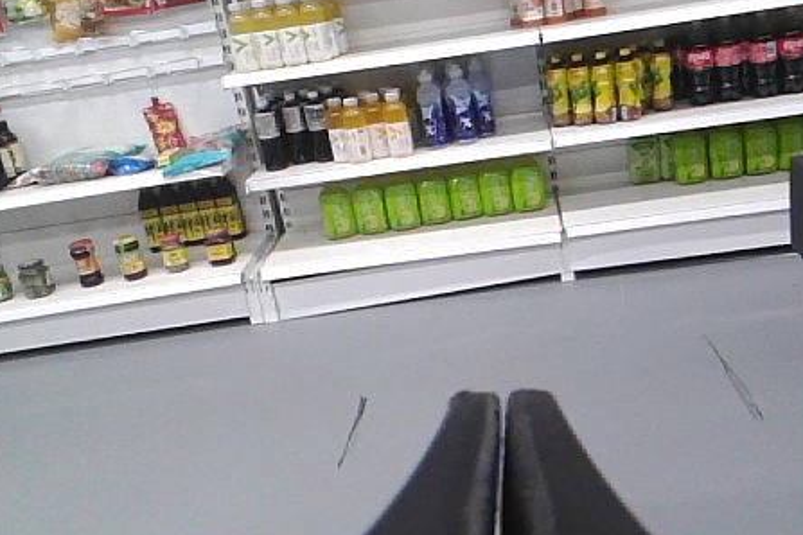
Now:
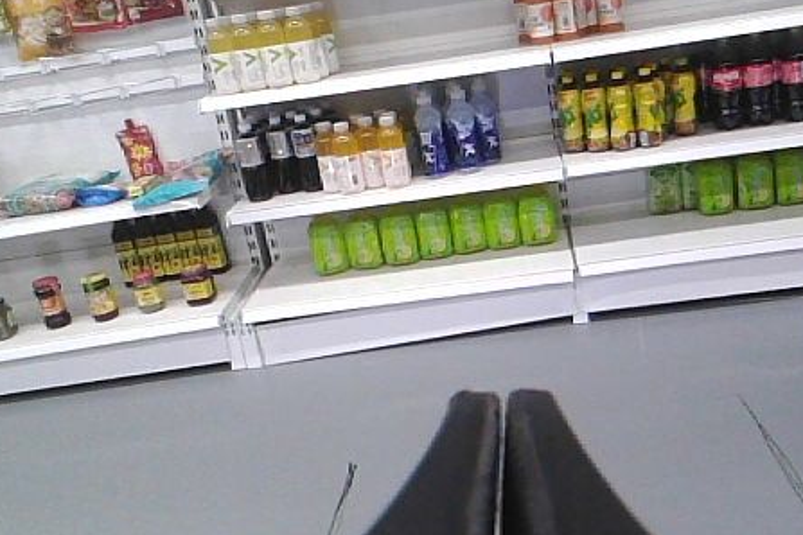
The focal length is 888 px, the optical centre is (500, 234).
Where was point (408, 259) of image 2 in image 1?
[411, 224]
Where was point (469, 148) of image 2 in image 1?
[466, 121]
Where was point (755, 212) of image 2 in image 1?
[726, 181]
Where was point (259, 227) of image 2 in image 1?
[273, 195]
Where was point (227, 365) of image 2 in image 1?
[246, 320]
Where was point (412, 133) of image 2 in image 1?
[414, 109]
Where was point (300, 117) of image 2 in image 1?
[313, 94]
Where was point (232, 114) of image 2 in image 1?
[249, 91]
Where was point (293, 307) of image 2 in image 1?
[307, 267]
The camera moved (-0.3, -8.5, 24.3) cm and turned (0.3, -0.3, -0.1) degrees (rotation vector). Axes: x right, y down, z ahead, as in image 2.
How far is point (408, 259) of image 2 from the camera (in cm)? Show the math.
Same point in image 1: (411, 224)
Lens distortion: small
Without the rotation = (411, 224) rotated by (-0.3, 0.3, 0.1) degrees = (416, 229)
Disparity in y = 229 - 259 = -30 px
Pixels from centre = 229 - 234 = -5 px
Depth = (focal length * move down - pixels from centre * move ahead) / disparity = (888 * (-8.5) - (-5) * 24.3) / (-30) = (-7548 - (-121.5)) / (-30) = -7426.5 / (-30) = 247.6 cm
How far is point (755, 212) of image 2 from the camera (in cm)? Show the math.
Same point in image 1: (726, 181)
Lens distortion: small
Without the rotation = (726, 181) rotated by (-0.3, 0.3, 0.1) degrees = (731, 186)
Disparity in y = 186 - 212 = -26 px
Pixels from centre = 186 - 234 = -48 px
Depth = (focal length * move down - pixels from centre * move ahead) / disparity = (888 * (-8.5) - (-48) * 24.3) / (-26) = (-7548 - (-1166.4)) / (-26) = -6381.6 / (-26) = 245.4 cm
